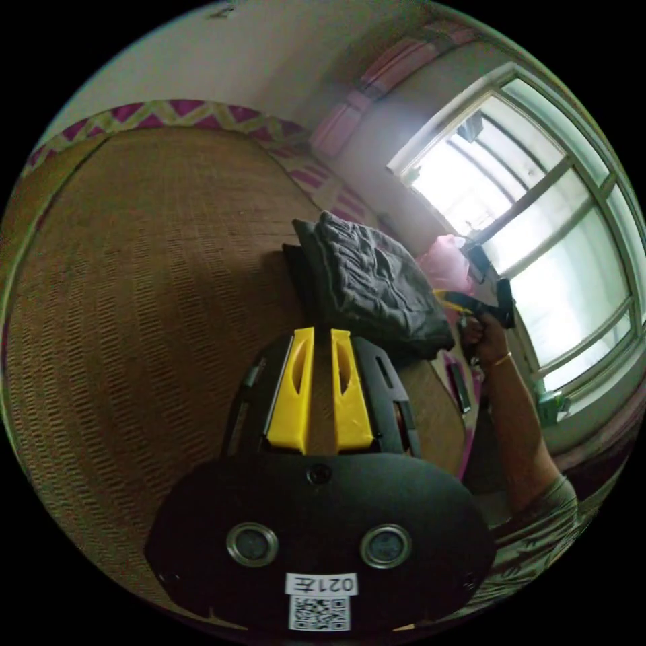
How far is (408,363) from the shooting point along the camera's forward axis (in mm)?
449

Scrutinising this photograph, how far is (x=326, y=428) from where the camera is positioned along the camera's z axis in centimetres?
29.9
